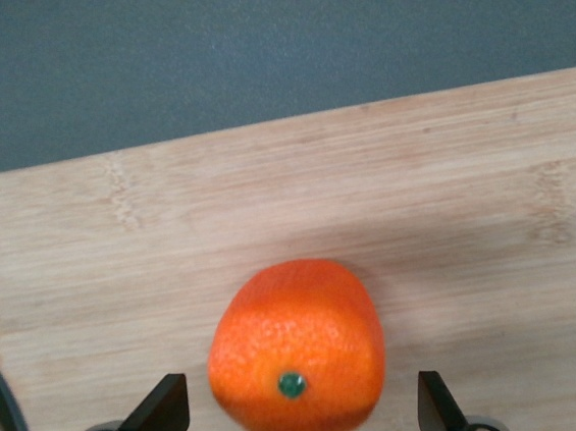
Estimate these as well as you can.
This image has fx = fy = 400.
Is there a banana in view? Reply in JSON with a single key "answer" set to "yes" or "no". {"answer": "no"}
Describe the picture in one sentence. An orange citrus fruit with a green stem spot sits on a light wooden board between two dark gripper fingers, with a dark grey surface behind it.
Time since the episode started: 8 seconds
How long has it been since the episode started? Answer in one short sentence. It has been 8 seconds since the episode started.
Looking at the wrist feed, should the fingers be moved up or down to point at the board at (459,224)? It's up.
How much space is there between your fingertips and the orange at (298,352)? The fingertips are 0.046 m from the orange at (298,352).
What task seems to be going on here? The gripper seems to be lining up to pick up the orange fruit.
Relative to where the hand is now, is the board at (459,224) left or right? right
